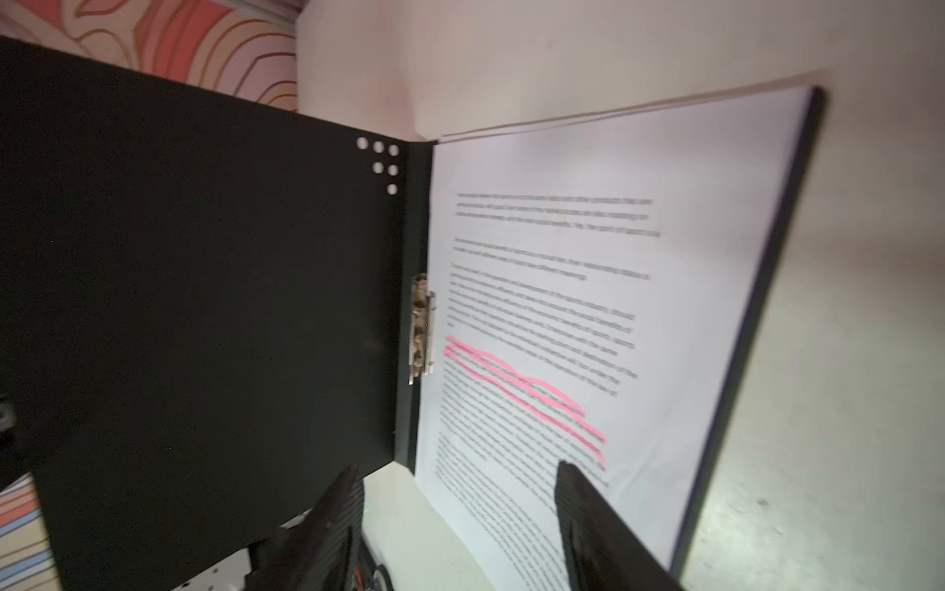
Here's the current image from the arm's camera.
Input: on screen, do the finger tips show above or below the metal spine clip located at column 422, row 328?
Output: Below
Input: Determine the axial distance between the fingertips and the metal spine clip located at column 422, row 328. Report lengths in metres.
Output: 0.198 m
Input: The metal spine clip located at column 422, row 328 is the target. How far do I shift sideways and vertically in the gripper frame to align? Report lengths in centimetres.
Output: Left 2.9 cm and down 7.6 cm
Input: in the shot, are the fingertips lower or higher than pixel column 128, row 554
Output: Higher
